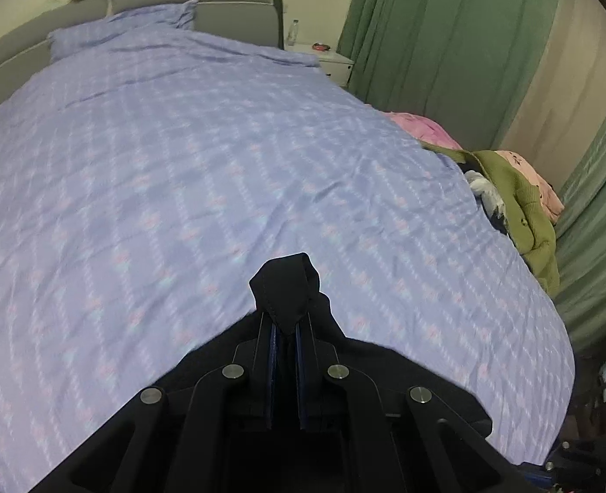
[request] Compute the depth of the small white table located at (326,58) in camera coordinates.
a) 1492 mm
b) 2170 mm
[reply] a
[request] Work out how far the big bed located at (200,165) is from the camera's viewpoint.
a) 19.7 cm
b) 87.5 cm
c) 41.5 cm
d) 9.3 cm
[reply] c
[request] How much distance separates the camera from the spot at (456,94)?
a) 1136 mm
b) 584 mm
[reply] a
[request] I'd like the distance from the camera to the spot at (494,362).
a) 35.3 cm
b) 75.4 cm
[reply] a
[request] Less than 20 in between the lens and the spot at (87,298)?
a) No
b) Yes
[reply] b
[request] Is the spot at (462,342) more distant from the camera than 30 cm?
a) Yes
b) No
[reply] a
